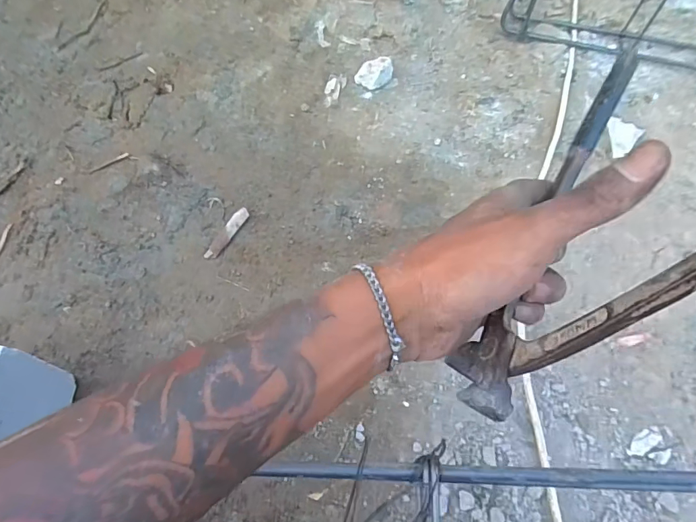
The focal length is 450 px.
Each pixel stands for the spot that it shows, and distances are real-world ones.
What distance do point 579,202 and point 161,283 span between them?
0.545m

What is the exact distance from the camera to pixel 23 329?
1.838ft

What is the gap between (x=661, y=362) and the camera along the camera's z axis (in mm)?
572

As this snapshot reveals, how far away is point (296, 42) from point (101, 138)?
1.158 feet

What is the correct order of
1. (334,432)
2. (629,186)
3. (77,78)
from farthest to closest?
(77,78) > (334,432) > (629,186)

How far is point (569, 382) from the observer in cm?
56.8

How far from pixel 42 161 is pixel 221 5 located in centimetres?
40.5

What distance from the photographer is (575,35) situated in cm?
76.8

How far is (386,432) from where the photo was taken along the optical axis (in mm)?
525

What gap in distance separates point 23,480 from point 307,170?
58.8 centimetres

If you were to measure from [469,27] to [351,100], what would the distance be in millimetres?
253

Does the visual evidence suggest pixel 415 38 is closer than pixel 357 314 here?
No

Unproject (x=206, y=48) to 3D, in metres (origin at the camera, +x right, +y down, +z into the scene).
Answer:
(-0.235, -0.353, 0.751)

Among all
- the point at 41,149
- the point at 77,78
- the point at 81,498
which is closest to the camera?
the point at 81,498

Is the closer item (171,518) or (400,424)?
(171,518)

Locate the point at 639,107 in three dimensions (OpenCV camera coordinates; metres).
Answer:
(0.464, -0.245, 0.723)

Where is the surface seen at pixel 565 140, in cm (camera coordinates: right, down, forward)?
(33.7, -18.7, 70.0)

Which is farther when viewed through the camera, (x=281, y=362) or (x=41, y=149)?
(x=41, y=149)

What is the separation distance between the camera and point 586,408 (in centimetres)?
55.4

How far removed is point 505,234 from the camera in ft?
0.594

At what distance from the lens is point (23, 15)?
0.809 metres

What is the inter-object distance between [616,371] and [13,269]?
0.786 meters

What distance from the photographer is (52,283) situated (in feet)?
1.926
